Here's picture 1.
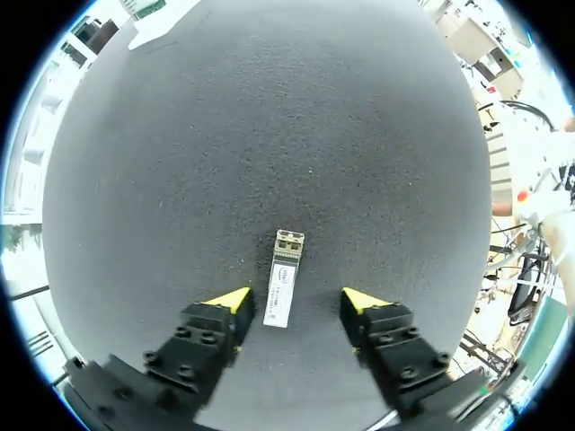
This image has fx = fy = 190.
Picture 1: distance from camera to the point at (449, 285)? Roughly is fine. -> Looks like 11 cm.
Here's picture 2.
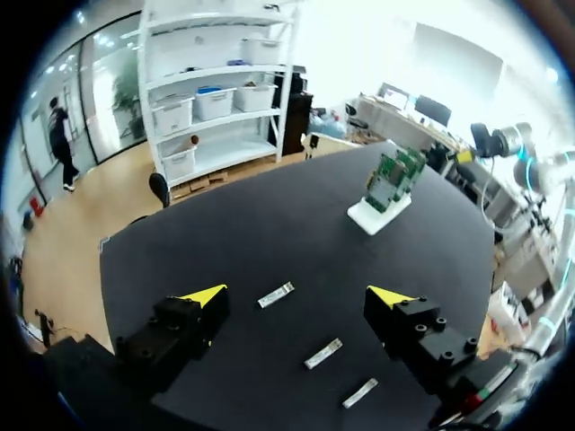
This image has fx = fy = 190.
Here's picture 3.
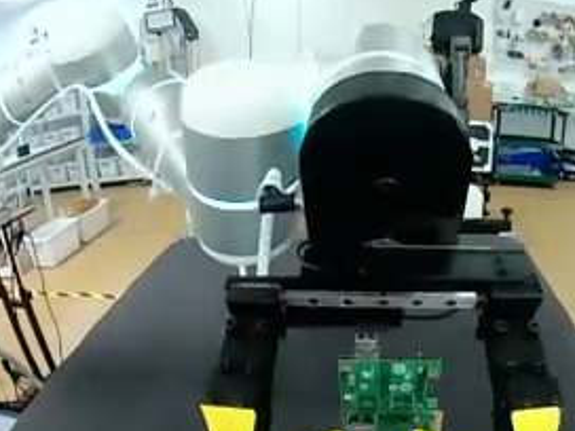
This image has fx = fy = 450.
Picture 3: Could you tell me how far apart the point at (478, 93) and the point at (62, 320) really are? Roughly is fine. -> Around 332 cm, point to point.
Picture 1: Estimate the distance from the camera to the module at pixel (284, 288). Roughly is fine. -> Around 9 cm.
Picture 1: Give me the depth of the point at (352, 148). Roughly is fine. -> 10 cm.
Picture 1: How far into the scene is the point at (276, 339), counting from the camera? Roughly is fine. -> Somewhere near 10 cm.
